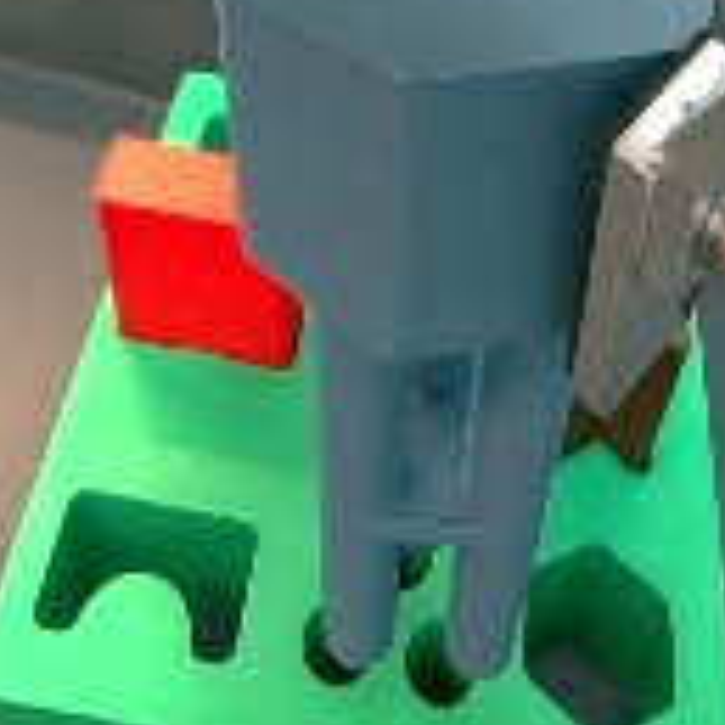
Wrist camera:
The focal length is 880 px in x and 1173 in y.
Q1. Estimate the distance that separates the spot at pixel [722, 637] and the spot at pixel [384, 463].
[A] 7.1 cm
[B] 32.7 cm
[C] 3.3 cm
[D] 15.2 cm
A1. [D] 15.2 cm

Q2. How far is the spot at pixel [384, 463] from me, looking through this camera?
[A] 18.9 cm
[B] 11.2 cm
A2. [A] 18.9 cm

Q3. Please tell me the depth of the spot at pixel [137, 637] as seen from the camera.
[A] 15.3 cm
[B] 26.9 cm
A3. [B] 26.9 cm

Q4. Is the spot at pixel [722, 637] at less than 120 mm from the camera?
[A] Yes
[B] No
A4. [B] No

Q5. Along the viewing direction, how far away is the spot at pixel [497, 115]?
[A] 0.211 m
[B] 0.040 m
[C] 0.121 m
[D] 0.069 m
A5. [C] 0.121 m

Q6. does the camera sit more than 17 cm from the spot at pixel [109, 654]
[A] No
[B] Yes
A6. [B] Yes

